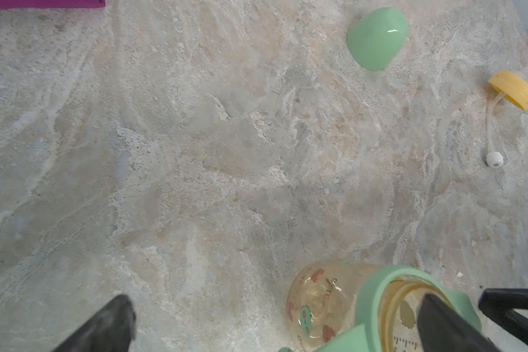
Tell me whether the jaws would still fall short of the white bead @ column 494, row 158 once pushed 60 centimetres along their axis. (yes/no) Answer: no
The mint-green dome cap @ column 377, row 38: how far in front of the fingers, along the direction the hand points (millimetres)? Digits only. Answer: 274
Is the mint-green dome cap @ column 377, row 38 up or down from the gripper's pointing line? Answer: up
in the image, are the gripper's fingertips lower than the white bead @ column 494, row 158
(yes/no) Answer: yes
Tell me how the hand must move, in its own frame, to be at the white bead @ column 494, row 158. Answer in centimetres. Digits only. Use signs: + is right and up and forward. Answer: 27.2, -10.2, 25.8
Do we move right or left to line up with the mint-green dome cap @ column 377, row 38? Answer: right
